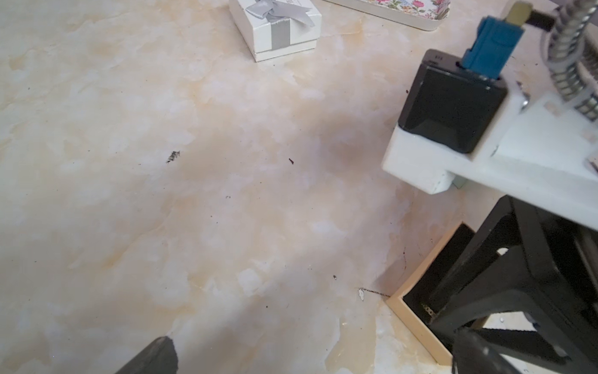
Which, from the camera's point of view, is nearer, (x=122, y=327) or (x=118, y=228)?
(x=122, y=327)

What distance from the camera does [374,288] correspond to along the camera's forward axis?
20.4 centimetres

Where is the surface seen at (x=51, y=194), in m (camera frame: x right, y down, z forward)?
(-0.181, 0.006, 0.221)

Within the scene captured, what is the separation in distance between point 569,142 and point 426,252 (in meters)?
0.14

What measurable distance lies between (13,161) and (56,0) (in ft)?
0.68

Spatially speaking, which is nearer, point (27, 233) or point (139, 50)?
point (27, 233)

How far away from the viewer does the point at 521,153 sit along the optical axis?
10.3 cm

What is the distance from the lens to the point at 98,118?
0.845 feet

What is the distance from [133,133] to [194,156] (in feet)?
0.18

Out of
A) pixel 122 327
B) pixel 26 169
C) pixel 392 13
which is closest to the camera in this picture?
pixel 122 327

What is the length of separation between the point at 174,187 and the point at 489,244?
0.722 ft

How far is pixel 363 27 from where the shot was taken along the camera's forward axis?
0.36 m

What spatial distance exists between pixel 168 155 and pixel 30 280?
0.378 feet

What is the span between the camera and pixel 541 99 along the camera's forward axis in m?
0.10

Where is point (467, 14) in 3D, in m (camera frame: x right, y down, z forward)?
(0.234, -0.224, 0.392)

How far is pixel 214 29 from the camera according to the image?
330mm

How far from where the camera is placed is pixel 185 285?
0.645 ft

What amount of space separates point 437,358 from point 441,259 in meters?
0.06

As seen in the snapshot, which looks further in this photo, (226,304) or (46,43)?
(46,43)

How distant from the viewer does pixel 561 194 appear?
98 mm

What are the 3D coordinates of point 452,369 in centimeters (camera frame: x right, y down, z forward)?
(9.9, 11.0, 18.0)

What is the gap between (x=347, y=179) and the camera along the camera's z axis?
0.25m

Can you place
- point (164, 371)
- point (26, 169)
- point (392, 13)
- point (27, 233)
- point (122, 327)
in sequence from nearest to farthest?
1. point (164, 371)
2. point (122, 327)
3. point (27, 233)
4. point (26, 169)
5. point (392, 13)
